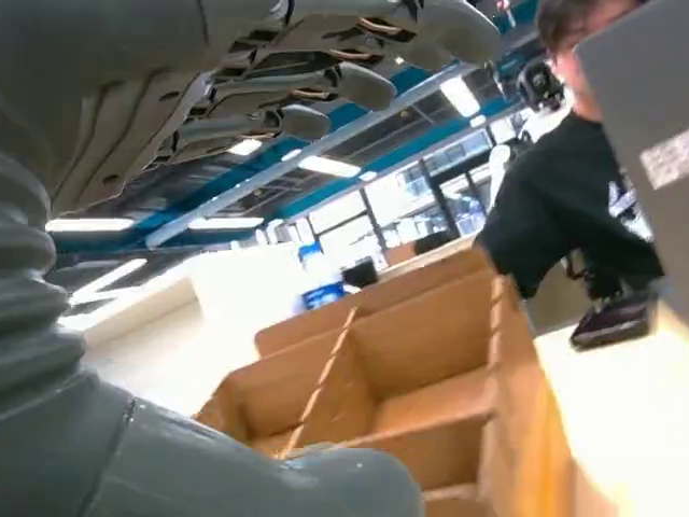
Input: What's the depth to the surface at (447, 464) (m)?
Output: Approximately 0.164 m.
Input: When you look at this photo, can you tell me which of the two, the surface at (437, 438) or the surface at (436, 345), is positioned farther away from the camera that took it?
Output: The surface at (436, 345).
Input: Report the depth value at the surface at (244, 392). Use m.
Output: Approximately 0.310 m.
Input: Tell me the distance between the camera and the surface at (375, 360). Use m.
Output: Approximately 0.273 m.
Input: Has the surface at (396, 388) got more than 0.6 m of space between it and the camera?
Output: No.
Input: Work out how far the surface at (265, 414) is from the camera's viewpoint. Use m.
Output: Approximately 0.308 m.
